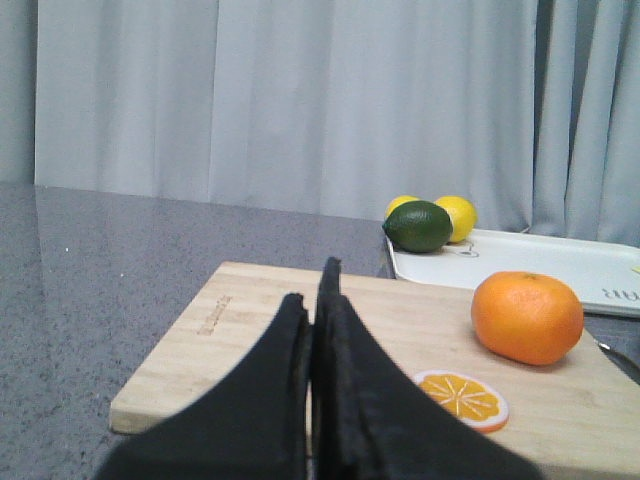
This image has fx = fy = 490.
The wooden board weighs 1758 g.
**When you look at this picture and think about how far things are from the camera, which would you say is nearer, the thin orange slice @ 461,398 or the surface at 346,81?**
thin orange slice @ 461,398

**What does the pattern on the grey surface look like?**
It is covered in fine, lighter speckles.

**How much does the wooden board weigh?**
1758 g

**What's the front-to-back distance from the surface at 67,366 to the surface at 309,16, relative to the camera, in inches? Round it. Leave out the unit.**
16

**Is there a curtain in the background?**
Yes, a pale curtain hangs across the background.

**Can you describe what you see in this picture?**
A light wooden board with a whole orange fruit and a citrus slice on it sits on a speckled grey surface, with a white tray, a dark green fruit and yellow fruits behind it and a pale curtain at the back.

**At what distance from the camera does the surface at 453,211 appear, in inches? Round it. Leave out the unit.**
26

